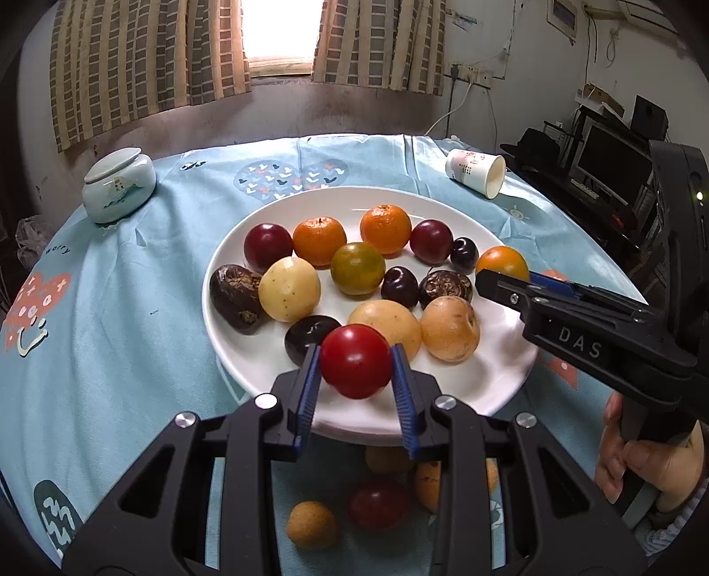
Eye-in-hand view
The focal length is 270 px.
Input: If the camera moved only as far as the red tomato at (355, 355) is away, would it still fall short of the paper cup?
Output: yes
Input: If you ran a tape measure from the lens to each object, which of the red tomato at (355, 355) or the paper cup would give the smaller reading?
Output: the red tomato
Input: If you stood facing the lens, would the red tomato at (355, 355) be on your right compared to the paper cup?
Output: yes
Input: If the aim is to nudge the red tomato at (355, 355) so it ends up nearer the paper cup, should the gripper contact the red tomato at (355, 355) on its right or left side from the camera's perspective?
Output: left
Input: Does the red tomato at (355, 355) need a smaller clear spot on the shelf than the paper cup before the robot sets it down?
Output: yes
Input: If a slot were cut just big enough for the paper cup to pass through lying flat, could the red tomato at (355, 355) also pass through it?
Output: yes
